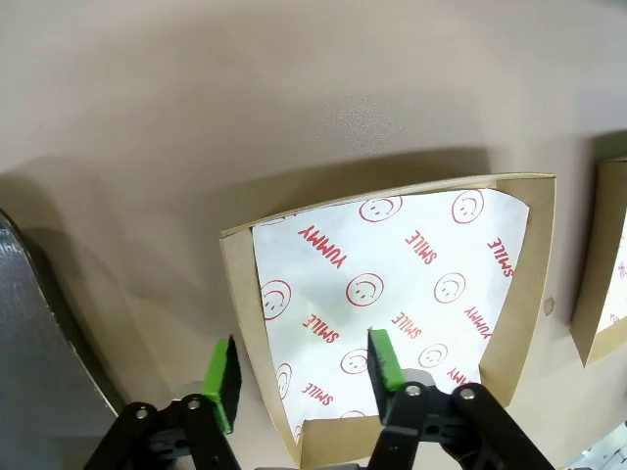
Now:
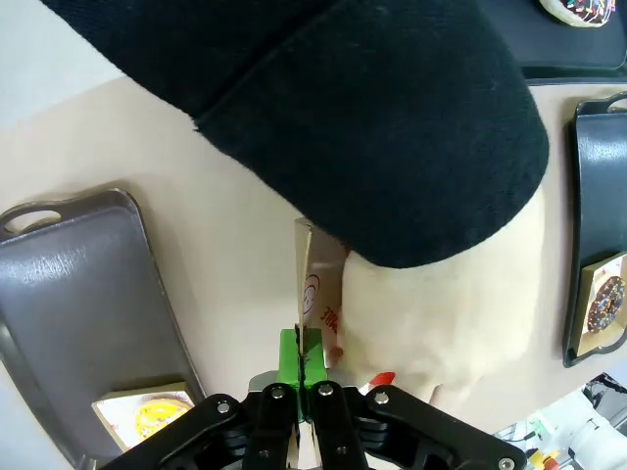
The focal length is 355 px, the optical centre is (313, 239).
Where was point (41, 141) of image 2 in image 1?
out of view
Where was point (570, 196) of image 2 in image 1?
out of view
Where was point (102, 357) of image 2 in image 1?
[42, 448]
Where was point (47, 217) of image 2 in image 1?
out of view
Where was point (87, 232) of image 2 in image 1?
out of view
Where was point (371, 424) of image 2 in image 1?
on the gripper
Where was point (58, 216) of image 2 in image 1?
out of view
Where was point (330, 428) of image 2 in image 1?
on the gripper
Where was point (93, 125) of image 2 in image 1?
out of view
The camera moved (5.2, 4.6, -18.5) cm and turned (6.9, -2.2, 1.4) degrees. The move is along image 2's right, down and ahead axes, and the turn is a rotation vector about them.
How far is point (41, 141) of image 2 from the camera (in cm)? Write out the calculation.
In image 1: out of view, so can't triangulate
Estimated depth ≈ 28.5 cm
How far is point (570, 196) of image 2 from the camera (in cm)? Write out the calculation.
In image 1: out of view, so can't triangulate
Estimated depth ≈ 36.8 cm
